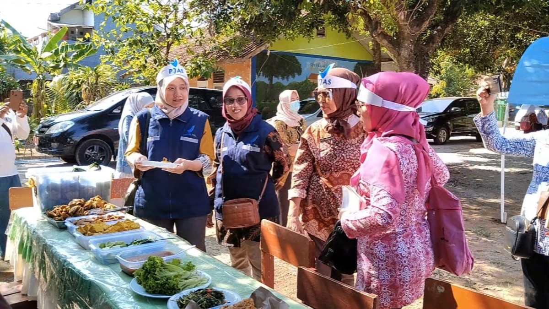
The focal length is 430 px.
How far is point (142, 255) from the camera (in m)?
2.127
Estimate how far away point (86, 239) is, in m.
2.338
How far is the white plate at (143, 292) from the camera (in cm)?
177.1
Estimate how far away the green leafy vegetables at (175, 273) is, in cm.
181.0
